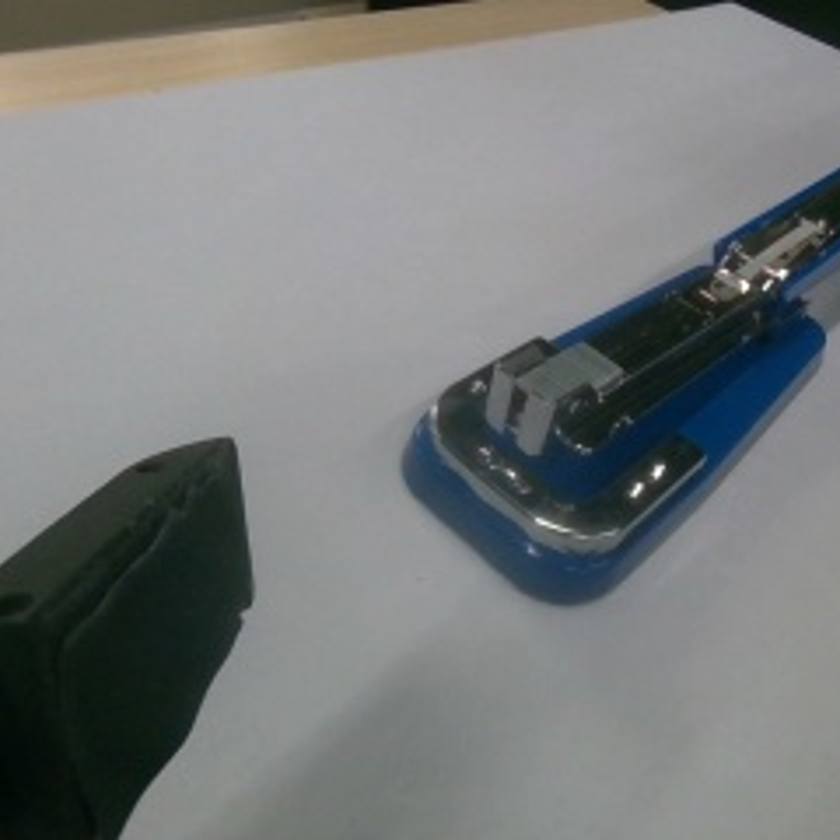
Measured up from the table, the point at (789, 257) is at 3.1 cm.
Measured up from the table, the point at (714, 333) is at 2.6 cm.
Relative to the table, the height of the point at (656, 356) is 3.1 cm.
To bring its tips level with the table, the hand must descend 5.3 cm.
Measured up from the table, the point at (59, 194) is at 0.0 cm.
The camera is 13.6 cm above the table.
